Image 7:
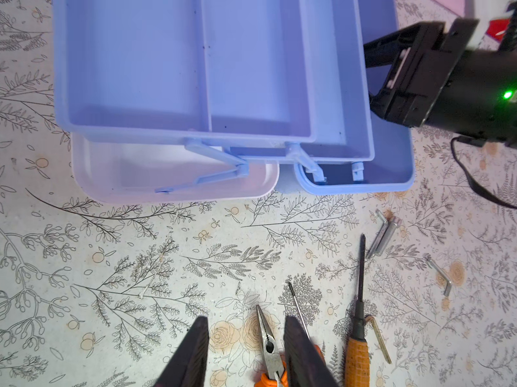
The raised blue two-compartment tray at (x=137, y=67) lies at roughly 112 mm from the camera.
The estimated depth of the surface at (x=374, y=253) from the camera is 311 mm.
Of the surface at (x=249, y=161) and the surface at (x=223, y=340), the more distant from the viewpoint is the surface at (x=223, y=340).
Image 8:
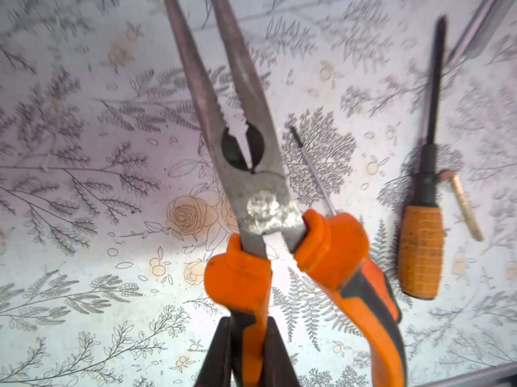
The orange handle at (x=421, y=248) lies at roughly 161 mm from the camera.
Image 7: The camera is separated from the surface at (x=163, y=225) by 213 mm.
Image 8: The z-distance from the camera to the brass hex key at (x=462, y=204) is 188 mm.
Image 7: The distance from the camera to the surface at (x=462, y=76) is 177 mm.
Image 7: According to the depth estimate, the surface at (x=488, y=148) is 460 mm from the camera.
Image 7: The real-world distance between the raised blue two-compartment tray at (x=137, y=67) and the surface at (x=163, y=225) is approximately 140 mm.
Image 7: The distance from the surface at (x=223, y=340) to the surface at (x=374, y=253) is 227 mm.
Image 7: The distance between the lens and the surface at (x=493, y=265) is 422 mm.
